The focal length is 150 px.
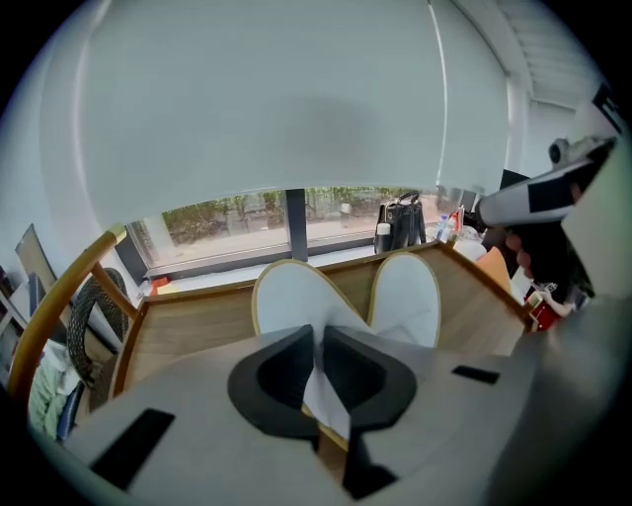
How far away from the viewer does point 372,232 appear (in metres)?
0.910

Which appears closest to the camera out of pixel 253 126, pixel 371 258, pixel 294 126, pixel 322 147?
pixel 371 258

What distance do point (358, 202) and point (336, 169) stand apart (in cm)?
50.0

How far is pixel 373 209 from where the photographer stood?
1.003 meters

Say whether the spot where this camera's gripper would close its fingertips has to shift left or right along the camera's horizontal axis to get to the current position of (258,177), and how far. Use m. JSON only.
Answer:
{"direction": "left", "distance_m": 0.202}

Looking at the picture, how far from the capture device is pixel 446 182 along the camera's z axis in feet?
2.392

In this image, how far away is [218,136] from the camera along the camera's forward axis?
1.148 feet

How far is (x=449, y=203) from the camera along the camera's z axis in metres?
1.191

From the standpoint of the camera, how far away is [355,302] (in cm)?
20.4

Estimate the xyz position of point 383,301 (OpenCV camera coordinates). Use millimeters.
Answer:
(90, 65, 182)

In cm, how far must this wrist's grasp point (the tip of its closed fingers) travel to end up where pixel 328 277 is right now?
12.8

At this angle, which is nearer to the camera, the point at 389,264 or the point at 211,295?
the point at 211,295

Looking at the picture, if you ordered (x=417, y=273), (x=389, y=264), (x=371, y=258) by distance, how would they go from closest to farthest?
(x=417, y=273)
(x=389, y=264)
(x=371, y=258)

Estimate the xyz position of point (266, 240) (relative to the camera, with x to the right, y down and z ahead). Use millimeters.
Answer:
(-274, -67, 802)

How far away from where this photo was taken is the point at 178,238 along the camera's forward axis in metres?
0.679

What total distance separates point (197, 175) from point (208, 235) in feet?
1.401

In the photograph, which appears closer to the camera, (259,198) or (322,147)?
(322,147)

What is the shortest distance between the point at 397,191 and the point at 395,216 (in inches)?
8.43

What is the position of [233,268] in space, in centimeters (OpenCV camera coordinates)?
(-41.8, 7.9, 70.3)

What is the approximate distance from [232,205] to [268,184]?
1.100 ft

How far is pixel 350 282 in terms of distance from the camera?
0.233m

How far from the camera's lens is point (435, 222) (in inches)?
45.33

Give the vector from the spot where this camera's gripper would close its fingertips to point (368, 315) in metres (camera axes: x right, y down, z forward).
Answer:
(0.059, 0.026, 0.065)

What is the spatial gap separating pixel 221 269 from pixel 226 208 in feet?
1.035

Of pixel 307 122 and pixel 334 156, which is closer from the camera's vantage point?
pixel 307 122

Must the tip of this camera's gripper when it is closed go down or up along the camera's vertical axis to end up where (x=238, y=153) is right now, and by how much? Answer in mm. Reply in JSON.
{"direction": "up", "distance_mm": 374}

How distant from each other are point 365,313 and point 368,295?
3.2cm
